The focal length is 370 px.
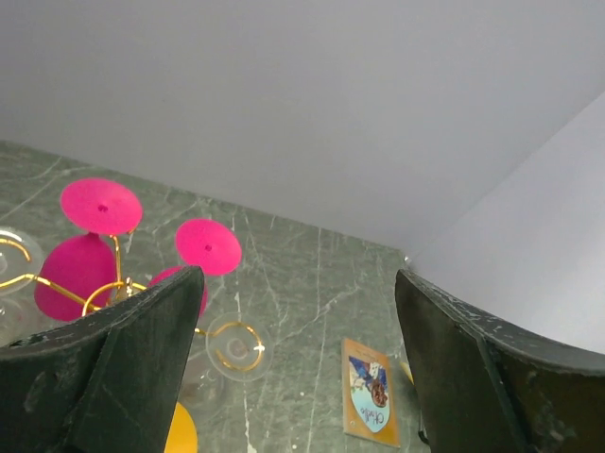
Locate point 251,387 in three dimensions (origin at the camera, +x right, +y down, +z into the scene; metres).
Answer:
(-0.088, 0.281, 0.653)

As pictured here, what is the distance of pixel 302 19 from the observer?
2.122 feet

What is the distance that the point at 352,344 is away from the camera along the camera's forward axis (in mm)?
830

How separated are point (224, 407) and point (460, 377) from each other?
1.982ft

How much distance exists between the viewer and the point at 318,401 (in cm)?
70.1

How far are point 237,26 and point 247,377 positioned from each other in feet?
1.90

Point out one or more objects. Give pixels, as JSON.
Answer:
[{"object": "pink wine glass", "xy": [76, 274]}]

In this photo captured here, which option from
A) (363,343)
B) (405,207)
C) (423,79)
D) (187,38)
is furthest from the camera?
(405,207)

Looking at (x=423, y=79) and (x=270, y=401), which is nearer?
(x=270, y=401)

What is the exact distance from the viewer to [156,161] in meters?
0.83

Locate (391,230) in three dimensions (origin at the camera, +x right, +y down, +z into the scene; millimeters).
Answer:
(279, 5, 1145)

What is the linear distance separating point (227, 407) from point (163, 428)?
21.80 inches

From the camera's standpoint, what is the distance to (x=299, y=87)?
0.74 metres

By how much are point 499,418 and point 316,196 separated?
0.93 m

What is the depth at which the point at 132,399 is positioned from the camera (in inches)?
3.71

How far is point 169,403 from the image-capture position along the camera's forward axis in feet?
0.39

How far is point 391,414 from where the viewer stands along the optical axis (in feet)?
2.50
